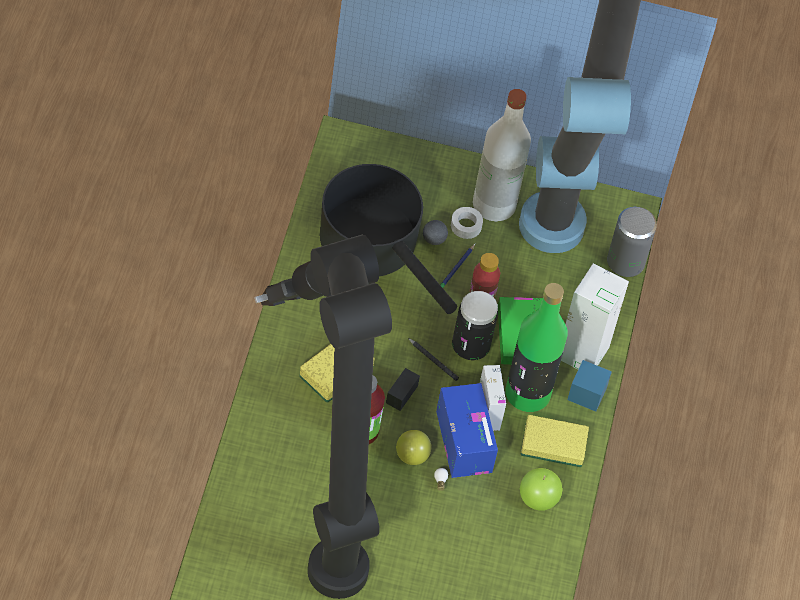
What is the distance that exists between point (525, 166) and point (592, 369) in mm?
378

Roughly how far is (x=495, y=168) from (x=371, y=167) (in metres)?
0.213

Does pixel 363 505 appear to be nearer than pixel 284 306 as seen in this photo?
Yes

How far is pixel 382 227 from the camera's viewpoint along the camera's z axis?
4.629m

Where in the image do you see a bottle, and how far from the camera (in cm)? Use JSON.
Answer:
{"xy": [503, 162], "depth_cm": 452.4}

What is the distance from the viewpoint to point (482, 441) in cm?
432.9

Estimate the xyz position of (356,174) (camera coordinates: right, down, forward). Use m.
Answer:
(-0.074, -0.213, 4.600)

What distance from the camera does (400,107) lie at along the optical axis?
16.026ft

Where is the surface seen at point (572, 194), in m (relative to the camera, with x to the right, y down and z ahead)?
(0.288, -0.176, 4.537)

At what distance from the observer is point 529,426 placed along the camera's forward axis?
173.61 inches

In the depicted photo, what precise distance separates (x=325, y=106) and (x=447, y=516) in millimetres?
1744

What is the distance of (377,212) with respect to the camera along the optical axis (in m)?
4.645

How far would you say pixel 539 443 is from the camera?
439.4 centimetres

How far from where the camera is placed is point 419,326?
4528mm

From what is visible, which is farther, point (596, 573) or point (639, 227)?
point (596, 573)

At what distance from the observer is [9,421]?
5369 mm

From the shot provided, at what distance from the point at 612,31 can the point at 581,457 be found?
68.7 centimetres

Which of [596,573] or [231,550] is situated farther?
[596,573]
